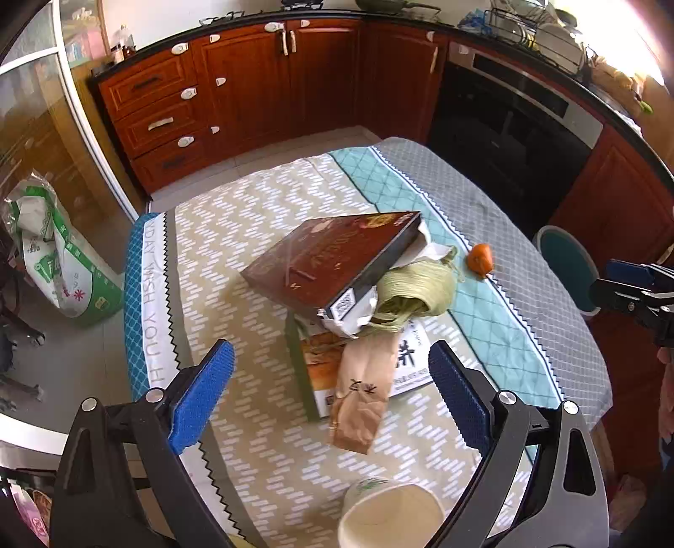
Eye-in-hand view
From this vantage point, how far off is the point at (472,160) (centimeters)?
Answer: 80cm
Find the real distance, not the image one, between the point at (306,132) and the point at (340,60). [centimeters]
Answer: 45cm
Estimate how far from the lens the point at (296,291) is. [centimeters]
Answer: 16cm
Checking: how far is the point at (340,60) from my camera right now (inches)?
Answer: 37in
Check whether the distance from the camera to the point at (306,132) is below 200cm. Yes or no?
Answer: yes
